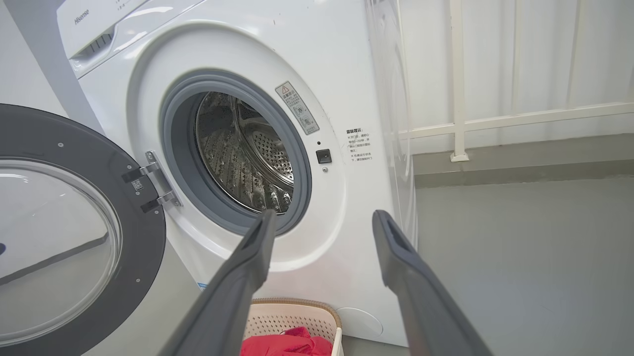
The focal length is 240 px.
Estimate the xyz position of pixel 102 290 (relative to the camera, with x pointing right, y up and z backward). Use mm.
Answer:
(-382, -206, -421)

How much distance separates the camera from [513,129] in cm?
93.7

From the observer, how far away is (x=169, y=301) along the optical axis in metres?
0.78

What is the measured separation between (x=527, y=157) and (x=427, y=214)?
0.45m

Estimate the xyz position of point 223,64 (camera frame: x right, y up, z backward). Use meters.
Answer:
(-0.132, 0.161, -0.345)

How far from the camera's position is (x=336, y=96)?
11.58 inches

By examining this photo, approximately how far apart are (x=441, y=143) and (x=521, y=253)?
19.94 inches

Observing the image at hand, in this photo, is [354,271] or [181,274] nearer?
[354,271]

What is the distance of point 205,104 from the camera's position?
0.49 m

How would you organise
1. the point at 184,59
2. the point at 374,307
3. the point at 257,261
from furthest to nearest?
the point at 374,307
the point at 184,59
the point at 257,261

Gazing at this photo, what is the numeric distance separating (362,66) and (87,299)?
1.894ft

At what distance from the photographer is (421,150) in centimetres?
103.4

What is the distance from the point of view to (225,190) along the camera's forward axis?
1.898ft

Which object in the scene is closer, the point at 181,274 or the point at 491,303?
the point at 491,303

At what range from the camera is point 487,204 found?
2.754 ft

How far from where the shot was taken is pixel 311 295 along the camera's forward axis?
0.48 meters

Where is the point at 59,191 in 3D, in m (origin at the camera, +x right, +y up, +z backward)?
(-0.407, -0.023, -0.371)

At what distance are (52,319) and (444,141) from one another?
47.17 inches

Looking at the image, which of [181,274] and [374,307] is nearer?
[374,307]

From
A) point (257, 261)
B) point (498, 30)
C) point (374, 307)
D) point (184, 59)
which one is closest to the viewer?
point (257, 261)

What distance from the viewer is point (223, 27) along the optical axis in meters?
0.31

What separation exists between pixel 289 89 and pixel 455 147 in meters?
0.87

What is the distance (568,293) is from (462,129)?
0.61m
